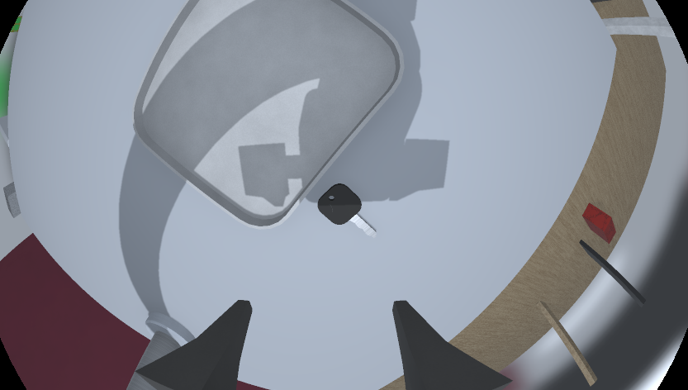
depth from camera for the tray at pixel (x=263, y=97)
Answer: 134 millimetres
depth from camera for the key at pixel (x=344, y=207)
Answer: 168 millimetres
depth from camera for the spot at pixel (x=203, y=194)
Answer: 148 millimetres
depth from camera for the spot at pixel (x=125, y=199)
Answer: 159 millimetres
depth from camera for the spot at pixel (x=390, y=179)
Answer: 164 millimetres
